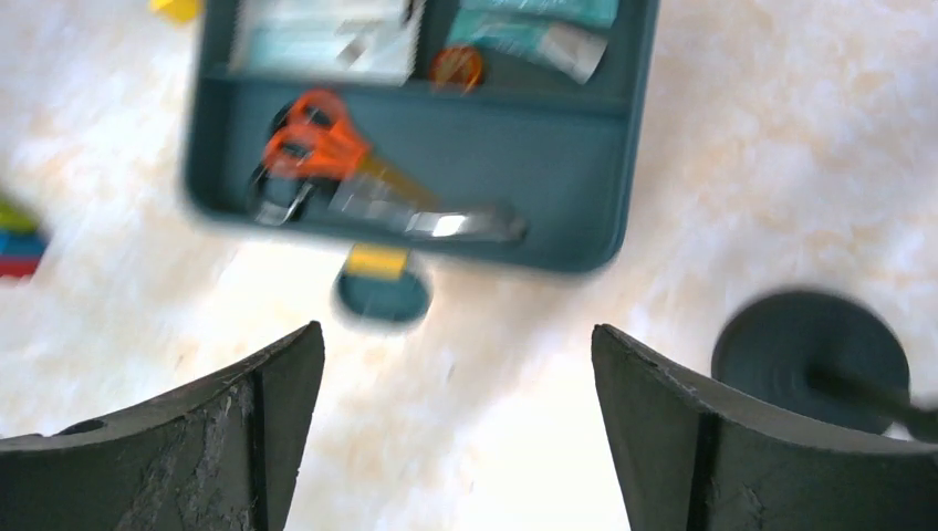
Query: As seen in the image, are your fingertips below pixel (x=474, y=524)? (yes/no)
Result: No
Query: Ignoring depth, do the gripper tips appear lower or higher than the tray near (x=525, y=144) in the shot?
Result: Lower
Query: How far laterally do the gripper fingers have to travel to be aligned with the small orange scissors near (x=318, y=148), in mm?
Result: 73 mm left
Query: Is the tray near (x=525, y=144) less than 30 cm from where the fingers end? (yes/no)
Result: Yes
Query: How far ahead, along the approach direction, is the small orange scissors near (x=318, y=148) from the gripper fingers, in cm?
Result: 12.3 cm
